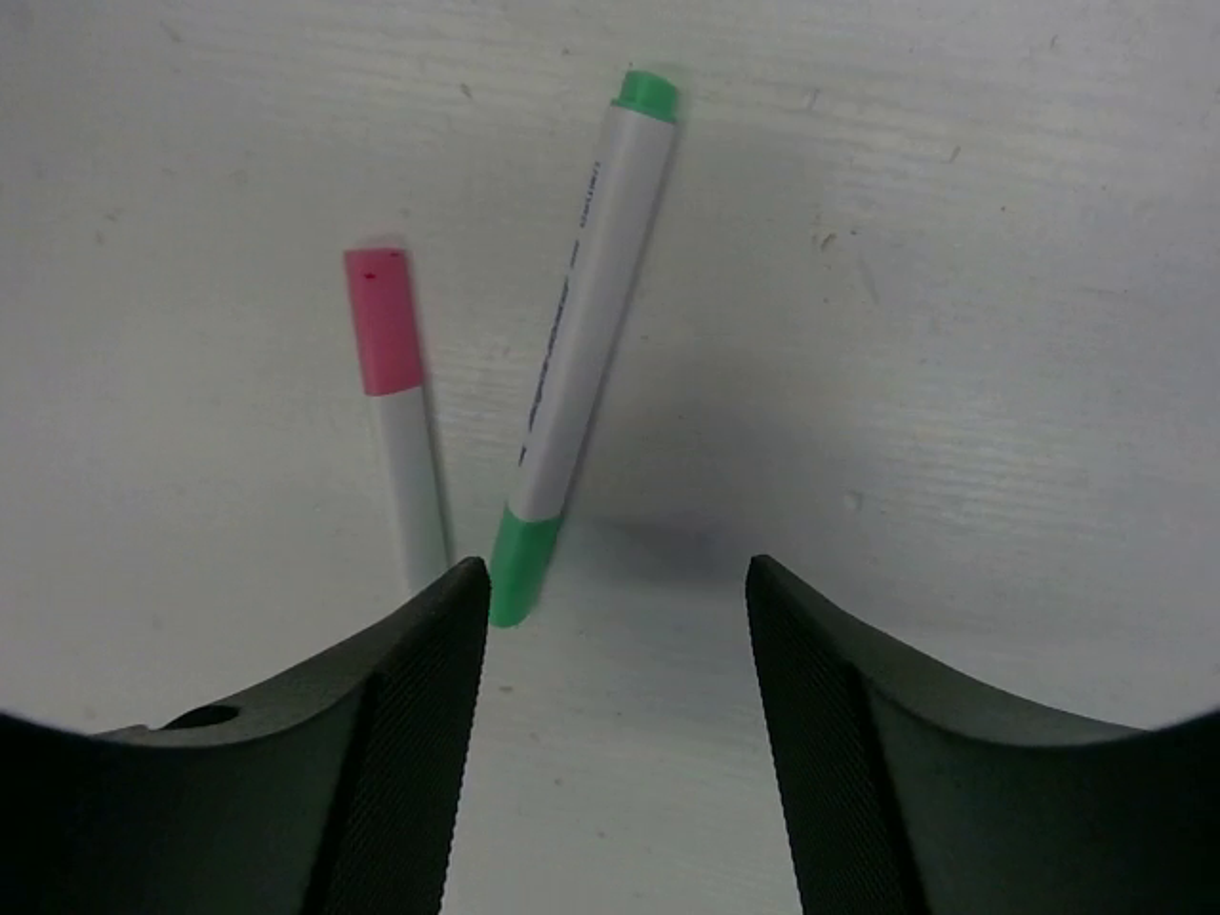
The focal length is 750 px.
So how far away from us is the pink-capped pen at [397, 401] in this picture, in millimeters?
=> 165 mm
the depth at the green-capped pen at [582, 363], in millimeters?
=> 160 mm
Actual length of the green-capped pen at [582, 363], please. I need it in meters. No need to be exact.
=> 0.12 m
